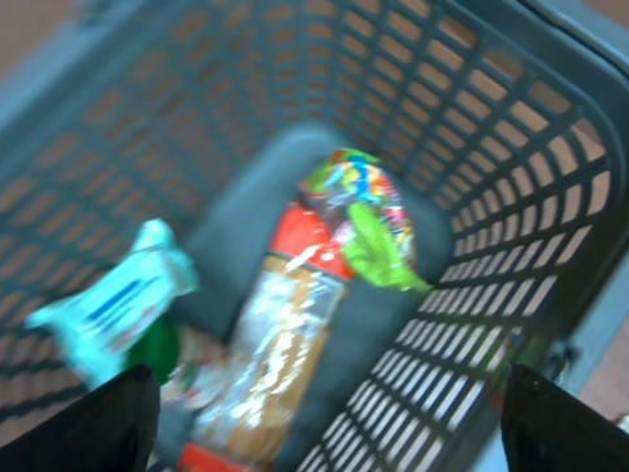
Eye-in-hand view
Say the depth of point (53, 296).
32.8 cm
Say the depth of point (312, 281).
40.6 cm
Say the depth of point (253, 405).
37.2 cm
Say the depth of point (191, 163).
37.0 cm
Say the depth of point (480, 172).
35.5 cm
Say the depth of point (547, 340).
19.6 cm
